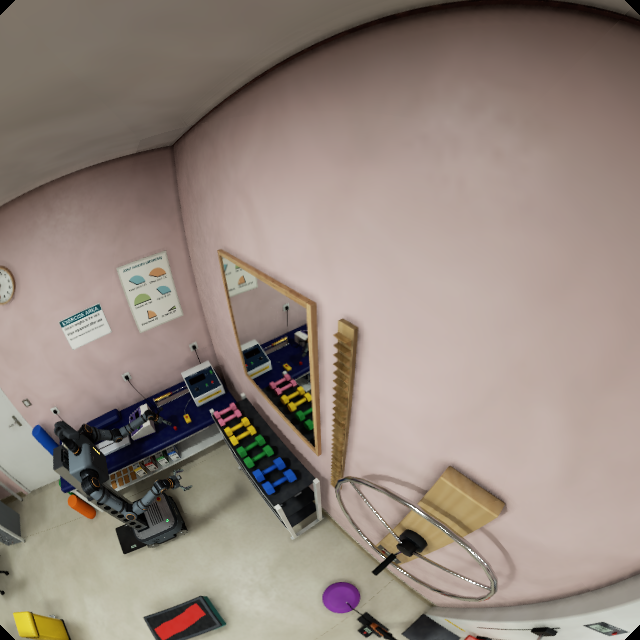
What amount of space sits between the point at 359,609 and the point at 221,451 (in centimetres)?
200.9

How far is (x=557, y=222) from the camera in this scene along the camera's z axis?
245mm

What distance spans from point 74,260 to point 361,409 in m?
2.21

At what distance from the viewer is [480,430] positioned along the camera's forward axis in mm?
469

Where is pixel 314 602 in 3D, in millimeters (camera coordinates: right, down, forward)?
(-41, 2131, 1192)

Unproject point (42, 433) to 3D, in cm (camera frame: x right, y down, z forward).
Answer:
(-262.4, 107.3, 135.2)

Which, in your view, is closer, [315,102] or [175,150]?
[315,102]

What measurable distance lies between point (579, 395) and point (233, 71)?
108.5 cm

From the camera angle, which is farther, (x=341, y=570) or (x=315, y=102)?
(x=341, y=570)

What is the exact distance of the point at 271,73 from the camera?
0.53 metres

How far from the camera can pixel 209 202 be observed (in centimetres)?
123.4

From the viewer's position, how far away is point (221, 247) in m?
1.30

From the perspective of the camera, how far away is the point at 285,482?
1339 millimetres

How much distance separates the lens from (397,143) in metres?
0.39

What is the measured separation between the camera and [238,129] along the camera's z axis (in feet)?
2.51

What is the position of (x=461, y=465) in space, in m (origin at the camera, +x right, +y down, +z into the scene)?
(0.360, 0.370, 0.541)

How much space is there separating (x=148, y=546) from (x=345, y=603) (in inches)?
66.28

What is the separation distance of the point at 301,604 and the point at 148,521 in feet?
4.62

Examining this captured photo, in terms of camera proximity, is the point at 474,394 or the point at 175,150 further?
the point at 175,150

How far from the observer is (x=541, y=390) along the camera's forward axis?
0.34m

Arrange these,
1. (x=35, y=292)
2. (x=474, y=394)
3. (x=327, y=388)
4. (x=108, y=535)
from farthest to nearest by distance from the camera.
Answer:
1. (x=108, y=535)
2. (x=35, y=292)
3. (x=327, y=388)
4. (x=474, y=394)

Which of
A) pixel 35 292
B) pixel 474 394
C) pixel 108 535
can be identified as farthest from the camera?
pixel 108 535

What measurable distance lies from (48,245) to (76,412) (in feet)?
5.25
